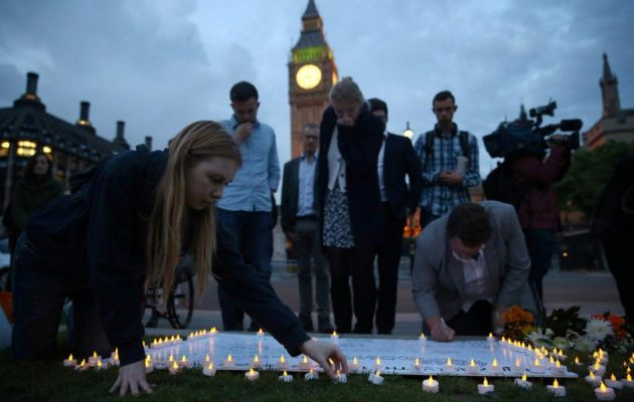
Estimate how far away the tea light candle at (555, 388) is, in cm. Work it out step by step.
Edges: (552, 382), (565, 395)
Physical size ≈ 7.6 cm
Apparent size = √((565 - 552)² + (395 - 382)²) = 18 px
Focal length ≈ 470 px
Depth = focal length × physical size / apparent size = 470 × 7.6 / 18 = 198.4 cm
